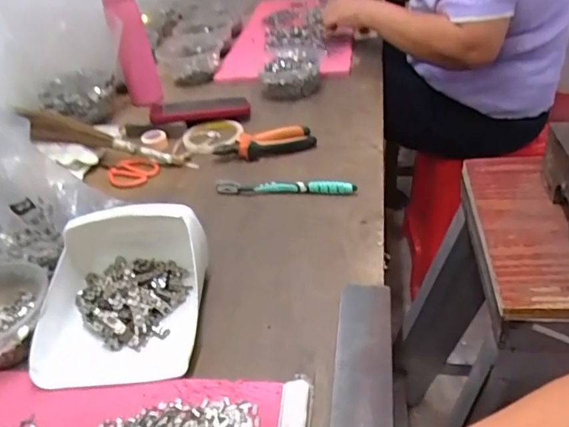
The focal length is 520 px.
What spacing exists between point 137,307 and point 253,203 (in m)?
0.22

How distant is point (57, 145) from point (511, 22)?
0.83 meters

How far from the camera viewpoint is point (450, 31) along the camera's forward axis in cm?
94.7

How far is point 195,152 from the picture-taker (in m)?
0.82

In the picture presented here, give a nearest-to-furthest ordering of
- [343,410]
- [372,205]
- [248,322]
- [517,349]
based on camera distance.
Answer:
[343,410], [248,322], [517,349], [372,205]

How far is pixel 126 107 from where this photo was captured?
0.99 metres

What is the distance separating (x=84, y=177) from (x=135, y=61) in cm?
27.7

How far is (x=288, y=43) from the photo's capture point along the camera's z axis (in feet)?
3.64

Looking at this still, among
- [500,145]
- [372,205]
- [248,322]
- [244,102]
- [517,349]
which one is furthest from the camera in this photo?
[500,145]

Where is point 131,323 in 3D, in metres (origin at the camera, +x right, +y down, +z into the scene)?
(-0.147, 0.105, 0.502)

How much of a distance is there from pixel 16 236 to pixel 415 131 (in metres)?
0.88

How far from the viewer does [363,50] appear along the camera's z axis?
44.17 inches

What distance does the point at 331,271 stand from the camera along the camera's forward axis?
1.820ft

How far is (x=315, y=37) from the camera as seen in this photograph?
116.8cm

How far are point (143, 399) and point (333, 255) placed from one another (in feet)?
0.81

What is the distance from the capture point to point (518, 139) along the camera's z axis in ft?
3.89

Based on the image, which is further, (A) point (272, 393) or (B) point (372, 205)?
(B) point (372, 205)

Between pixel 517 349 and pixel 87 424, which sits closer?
pixel 87 424

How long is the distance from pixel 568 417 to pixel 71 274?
1.525ft

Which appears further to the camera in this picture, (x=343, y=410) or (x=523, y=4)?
(x=523, y=4)

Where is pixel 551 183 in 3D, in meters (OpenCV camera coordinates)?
(0.340, -0.038, 0.666)

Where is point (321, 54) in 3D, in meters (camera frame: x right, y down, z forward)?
(0.072, -0.314, 1.031)

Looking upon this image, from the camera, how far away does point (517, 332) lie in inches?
21.62
